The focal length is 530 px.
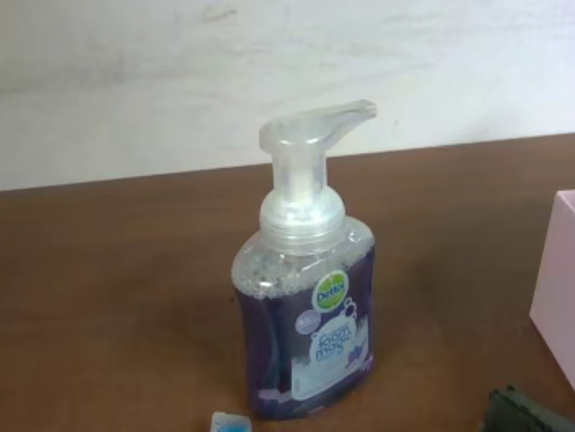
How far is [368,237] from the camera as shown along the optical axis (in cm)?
28.1

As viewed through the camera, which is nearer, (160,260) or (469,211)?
(160,260)

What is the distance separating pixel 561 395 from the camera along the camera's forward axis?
0.31 m

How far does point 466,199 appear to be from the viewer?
20.41 inches

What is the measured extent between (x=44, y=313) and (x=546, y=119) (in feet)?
1.85

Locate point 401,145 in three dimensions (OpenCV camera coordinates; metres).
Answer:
(0.130, -0.081, 0.635)

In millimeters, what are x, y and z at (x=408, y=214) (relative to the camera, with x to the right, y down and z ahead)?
(109, -1, 502)

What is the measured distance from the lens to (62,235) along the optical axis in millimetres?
513

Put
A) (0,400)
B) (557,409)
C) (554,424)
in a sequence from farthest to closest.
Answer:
1. (0,400)
2. (557,409)
3. (554,424)

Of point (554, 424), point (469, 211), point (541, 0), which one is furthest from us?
point (541, 0)

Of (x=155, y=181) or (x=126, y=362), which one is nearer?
(x=126, y=362)

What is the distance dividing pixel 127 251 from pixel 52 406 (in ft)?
0.60

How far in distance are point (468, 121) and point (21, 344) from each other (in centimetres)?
51.5

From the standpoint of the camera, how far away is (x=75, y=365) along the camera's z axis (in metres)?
0.35

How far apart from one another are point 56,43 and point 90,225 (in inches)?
8.03

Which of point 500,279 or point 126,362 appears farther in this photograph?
point 500,279

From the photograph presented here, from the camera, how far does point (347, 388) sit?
311 millimetres

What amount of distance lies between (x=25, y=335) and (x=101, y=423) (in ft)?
0.39

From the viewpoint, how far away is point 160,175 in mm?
629

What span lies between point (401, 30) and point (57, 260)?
1.370ft

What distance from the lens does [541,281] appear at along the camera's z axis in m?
0.35

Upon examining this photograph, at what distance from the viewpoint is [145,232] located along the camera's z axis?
508mm

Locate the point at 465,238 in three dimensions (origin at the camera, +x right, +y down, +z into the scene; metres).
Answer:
(0.146, 0.019, 0.458)
